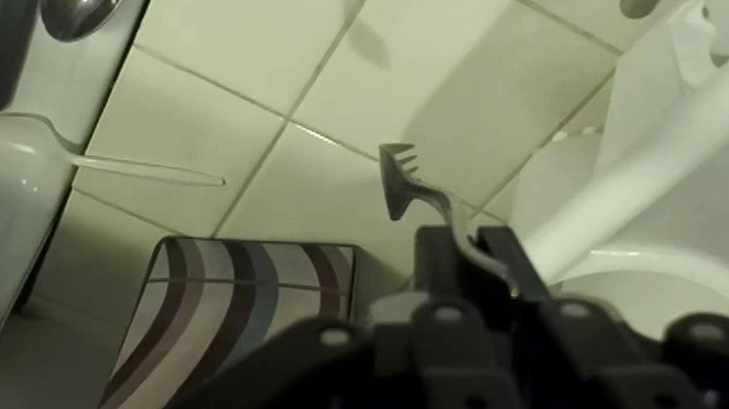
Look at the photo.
In the real scene, point (546, 148) and point (681, 288) are separated by 9 centimetres, point to point.
Measured from the camera, point (546, 148) sits behind point (651, 180) by 15 centimetres.
Point (228, 311) lies at roughly 41 centimetres from the camera.
